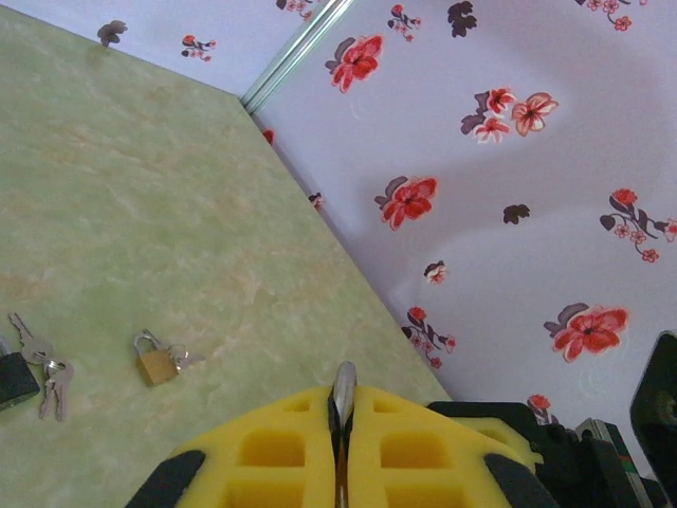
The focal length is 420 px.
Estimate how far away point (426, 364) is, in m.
0.765
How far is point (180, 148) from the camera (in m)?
0.551
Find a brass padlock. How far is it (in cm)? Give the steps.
Position in the image: (156, 364)
Edge pixels: (138, 364), (167, 349)
Apparent size = sqrt((167 - 138)^2 + (364 - 349)^2) = 33 px
Actual size: about 2.5 cm
Depth = focal length * actual size / apparent size = 420 * 2.5 / 33 = 31.8 cm
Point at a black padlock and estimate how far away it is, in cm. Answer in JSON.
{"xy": [19, 386], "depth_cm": 23.9}
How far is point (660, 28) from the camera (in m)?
0.585
